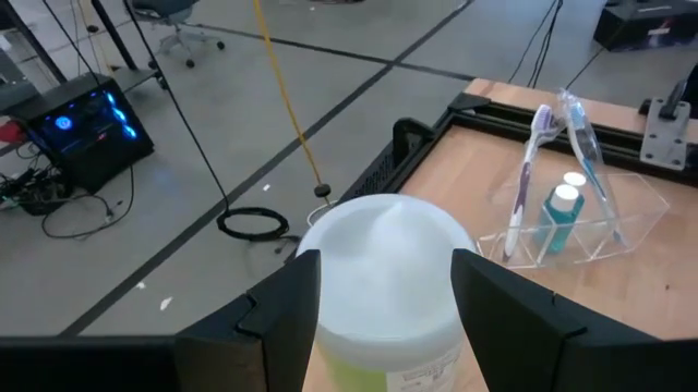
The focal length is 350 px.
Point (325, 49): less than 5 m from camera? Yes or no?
yes
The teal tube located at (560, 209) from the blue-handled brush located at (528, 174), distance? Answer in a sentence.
In the real scene, the teal tube located at (560, 209) and the blue-handled brush located at (528, 174) are separated by 0.05 m, point to point.
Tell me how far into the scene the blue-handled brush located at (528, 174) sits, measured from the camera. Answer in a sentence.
From where the picture was taken, the blue-handled brush located at (528, 174) is about 0.40 m away.
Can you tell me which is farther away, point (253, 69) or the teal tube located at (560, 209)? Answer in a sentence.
When point (253, 69) and the teal tube located at (560, 209) are compared by camera distance, the farther is point (253, 69).
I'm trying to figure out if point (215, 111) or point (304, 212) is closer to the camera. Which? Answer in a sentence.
Weighing point (215, 111) against point (304, 212) for camera distance, the nearer is point (304, 212).
